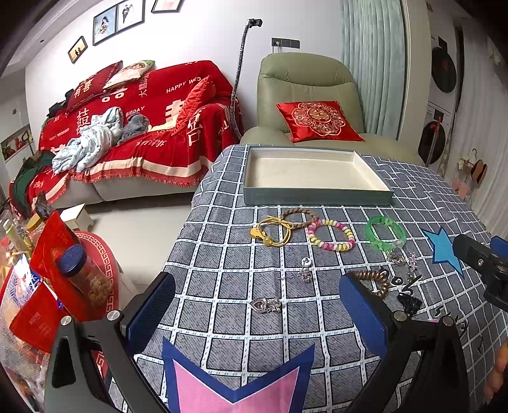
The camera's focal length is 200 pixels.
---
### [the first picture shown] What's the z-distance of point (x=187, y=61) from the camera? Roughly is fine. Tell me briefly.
49 inches.

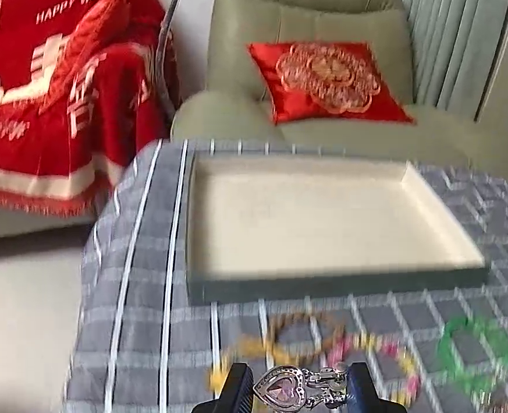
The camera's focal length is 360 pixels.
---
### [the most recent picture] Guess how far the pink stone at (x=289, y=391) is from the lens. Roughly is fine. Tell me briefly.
Estimated at 5 inches.

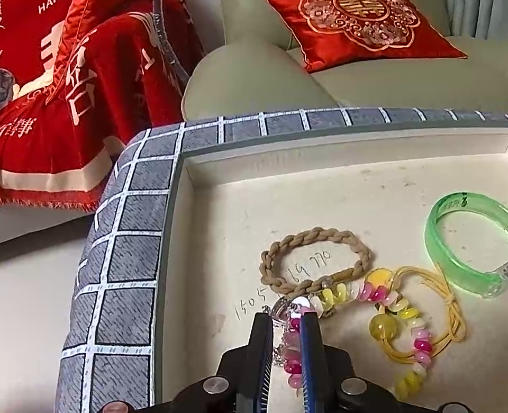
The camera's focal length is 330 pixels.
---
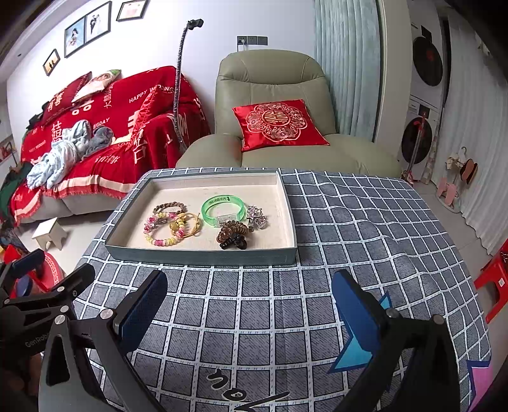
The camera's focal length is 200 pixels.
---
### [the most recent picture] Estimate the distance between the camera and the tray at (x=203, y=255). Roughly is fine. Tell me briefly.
About 10 inches.

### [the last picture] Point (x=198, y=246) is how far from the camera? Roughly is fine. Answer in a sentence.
It's 11 inches away.

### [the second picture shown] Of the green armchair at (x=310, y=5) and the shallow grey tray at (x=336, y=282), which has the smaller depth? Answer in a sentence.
The shallow grey tray is closer.

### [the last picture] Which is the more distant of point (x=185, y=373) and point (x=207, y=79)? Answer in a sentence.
Point (x=207, y=79), it's more distant.

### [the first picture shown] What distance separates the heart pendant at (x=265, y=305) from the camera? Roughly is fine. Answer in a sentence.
That's 8 inches.

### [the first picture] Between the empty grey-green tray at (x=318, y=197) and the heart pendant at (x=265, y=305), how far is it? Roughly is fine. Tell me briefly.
Just about 8 inches.

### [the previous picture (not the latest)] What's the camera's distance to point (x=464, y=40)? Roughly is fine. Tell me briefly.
Roughly 29 inches from the viewpoint.

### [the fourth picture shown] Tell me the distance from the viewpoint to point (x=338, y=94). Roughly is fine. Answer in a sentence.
I'd estimate 42 inches.

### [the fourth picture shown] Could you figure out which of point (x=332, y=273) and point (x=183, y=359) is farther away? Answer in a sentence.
Point (x=332, y=273) is further.

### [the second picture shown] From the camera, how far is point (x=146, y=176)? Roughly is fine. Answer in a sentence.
The depth is 17 inches.

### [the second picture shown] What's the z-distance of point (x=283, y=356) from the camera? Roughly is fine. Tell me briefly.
Somewhere near 10 inches.

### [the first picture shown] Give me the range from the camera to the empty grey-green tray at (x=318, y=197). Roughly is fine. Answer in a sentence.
The camera is 13 inches from the empty grey-green tray at (x=318, y=197).

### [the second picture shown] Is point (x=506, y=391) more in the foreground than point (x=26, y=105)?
yes

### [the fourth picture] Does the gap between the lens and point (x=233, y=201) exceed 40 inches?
no

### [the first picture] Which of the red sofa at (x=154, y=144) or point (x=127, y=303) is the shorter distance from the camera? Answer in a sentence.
Point (x=127, y=303) is closer.

